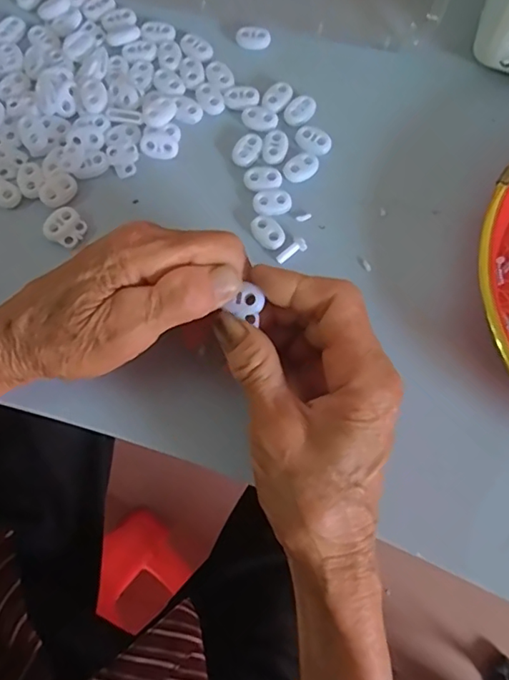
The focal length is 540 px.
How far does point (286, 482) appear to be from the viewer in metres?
0.215

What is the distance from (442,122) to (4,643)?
0.456 metres

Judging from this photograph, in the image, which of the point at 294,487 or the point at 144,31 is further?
the point at 144,31

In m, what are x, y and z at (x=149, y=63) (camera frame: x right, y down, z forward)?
(-0.066, -0.174, 0.339)

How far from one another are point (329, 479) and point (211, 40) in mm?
288

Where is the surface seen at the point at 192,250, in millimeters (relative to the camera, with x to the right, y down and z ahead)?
(-26, -38, 230)

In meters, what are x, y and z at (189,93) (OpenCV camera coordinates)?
(-0.041, -0.155, 0.338)

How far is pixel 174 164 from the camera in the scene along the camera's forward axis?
323 millimetres

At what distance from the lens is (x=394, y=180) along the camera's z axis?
323 mm

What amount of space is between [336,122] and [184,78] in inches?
3.91

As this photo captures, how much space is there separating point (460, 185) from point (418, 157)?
3.0cm

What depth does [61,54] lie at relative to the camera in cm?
33.5

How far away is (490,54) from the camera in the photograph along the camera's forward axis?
1.073ft

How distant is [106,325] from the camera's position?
0.222 meters

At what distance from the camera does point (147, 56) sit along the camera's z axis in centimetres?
33.9

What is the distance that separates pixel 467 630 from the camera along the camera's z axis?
89.1 centimetres

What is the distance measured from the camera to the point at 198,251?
231 mm

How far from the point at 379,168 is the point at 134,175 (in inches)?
5.80

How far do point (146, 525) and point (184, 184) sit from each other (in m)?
0.705

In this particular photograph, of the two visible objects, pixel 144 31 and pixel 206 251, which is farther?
pixel 144 31

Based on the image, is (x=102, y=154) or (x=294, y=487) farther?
(x=102, y=154)
